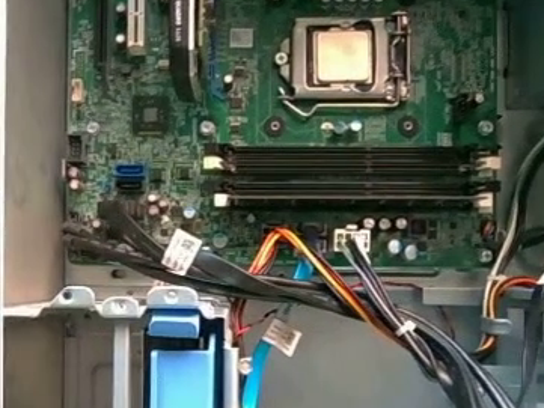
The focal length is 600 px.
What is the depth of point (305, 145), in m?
0.337
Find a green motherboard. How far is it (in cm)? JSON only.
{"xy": [327, 110], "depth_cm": 33.7}
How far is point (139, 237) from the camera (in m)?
0.281
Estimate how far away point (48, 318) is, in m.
0.330
